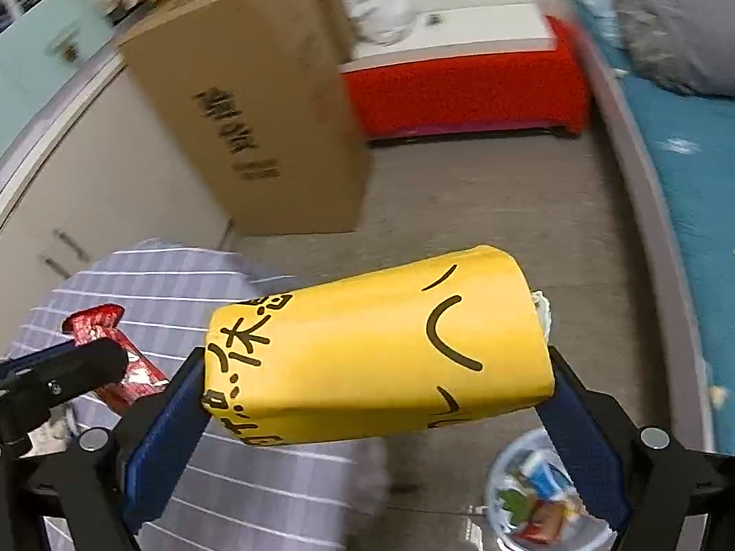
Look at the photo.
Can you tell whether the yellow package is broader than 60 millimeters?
no
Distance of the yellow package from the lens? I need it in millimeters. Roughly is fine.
about 97 millimeters
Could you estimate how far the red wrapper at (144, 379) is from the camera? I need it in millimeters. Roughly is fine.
about 150 millimeters
